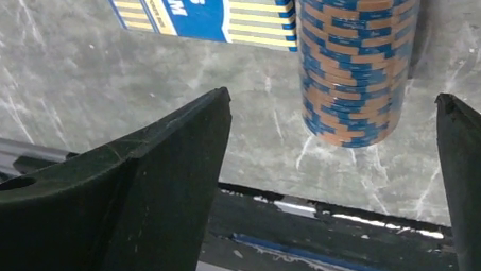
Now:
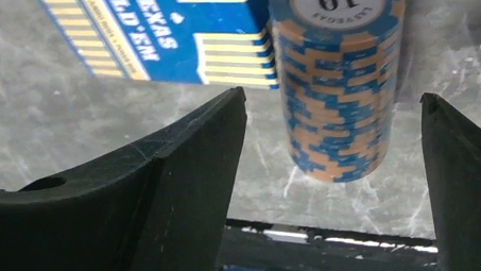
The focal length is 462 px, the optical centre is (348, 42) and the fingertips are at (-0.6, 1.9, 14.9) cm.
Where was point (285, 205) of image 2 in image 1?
[296, 177]
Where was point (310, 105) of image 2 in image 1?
[324, 64]
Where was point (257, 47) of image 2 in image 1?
[280, 7]
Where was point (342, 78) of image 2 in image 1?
[357, 38]
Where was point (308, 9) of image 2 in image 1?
out of view
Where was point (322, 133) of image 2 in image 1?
[334, 94]
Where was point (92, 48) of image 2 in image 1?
out of view
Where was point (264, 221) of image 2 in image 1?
[276, 191]
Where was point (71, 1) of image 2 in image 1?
out of view
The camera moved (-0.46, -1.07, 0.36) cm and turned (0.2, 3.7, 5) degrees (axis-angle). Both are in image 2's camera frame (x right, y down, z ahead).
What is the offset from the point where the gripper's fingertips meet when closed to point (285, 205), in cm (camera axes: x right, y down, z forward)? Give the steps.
In image 1: (296, 177)
Lens distortion: small
Corrected for the turn = (296, 177) rotated by (-0.2, -3.7, -5) degrees = (278, 185)
Shift in y = 185 - 205 = -20 px
Pixels from centre = 185 - 42 = 143 px
Depth = (focal length * move down - pixels from centre * move ahead) / shift = (462 * (-1.07) - 143 * 0.36) / (-20) = (-494.34 - 51.48) / (-20) = -545.82 / (-20) = 27.3 cm
Right of the camera = (x - centre x) * depth / focal length = (285 - 348) * 27.3 / 462 = -3.7 cm
Down from the camera = (y - centre y) * depth / focal length = (205 - 42) * 27.3 / 462 = 9.6 cm
From the fingertips = (right, down, depth) - fingertips = (-3.7, 9.6, 27.3) - (-0.6, 1.9, 14.9) = (-3.1, 7.7, 12.4) cm
Would closing now pinch that exact spot? no
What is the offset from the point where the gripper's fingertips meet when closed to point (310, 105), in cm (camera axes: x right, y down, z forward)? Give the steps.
In image 1: (324, 64)
Lens distortion: small
Corrected for the turn = (324, 64) rotated by (-0.2, -3.7, -5) degrees = (296, 69)
Shift in y = 69 - 105 = -36 px
Pixels from centre = 69 - 42 = 27 px
Depth = (focal length * move down - pixels from centre * move ahead) / shift = (462 * (-1.07) - 27 * 0.36) / (-36) = (-494.34 - 9.72) / (-36) = -504.06 / (-36) = 14.0 cm
Right of the camera = (x - centre x) * depth / focal length = (310 - 348) * 14.0 / 462 = -1.2 cm
Down from the camera = (y - centre y) * depth / focal length = (105 - 42) * 14.0 / 462 = 1.9 cm
From the fingertips = (right, down, depth) - fingertips = (-1.2, 1.9, 14.0) - (-0.6, 1.9, 14.9) = (-0.6, 0.0, -0.9) cm
Would closing now pinch that exact spot? yes
